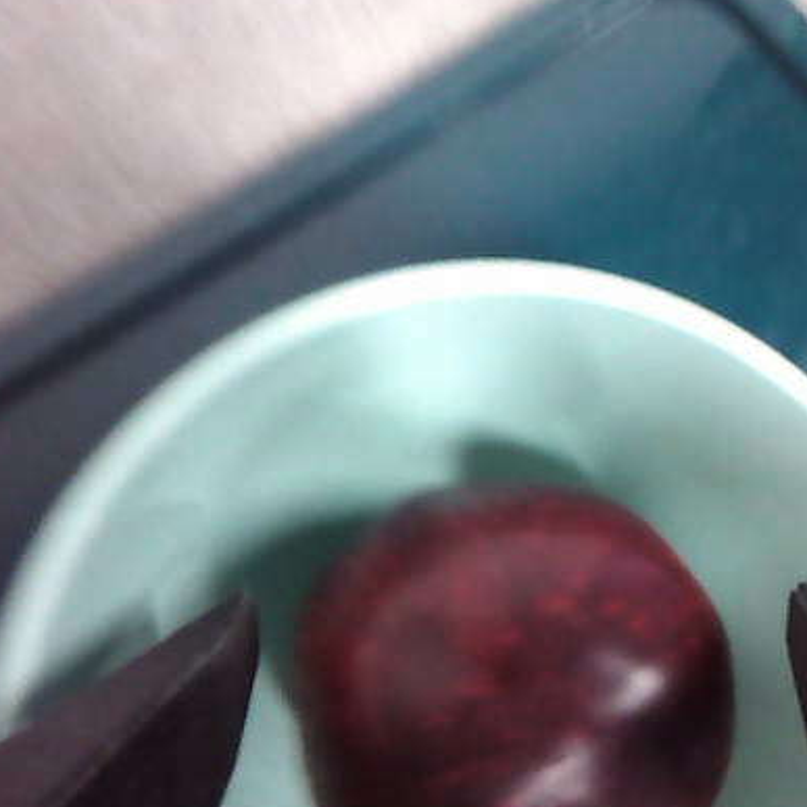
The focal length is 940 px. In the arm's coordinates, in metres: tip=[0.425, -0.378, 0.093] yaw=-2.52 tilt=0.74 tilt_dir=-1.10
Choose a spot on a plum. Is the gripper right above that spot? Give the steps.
Plum: pixel (518, 691)
Where the gripper would land: (534, 616)
Offset right in the image ≈ -0.003 m
Offset up in the image ≈ -0.009 m
Image right, in the arm's axes = (cos(yaw), sin(yaw)) = (cos(-2.52), sin(-2.52)) = (-0.813, -0.582)
Image up, in the arm's axes = (-sin(yaw), cos(yaw)) = (0.582, -0.813)
Move = offset right × image right + offset up × image up = -0.003 × (-0.813, -0.582) + (-0.009) × (0.582, -0.813) = (-0.003, 0.009) m
New position = tip + move = (0.425, -0.378) + (-0.003, 0.009) = (0.422, -0.369) m
Length of the move = √((-0.003)² + 0.009²) = 0.009 m
Lined up (within 0.02 m)? 0.009 < 0.02, so yes
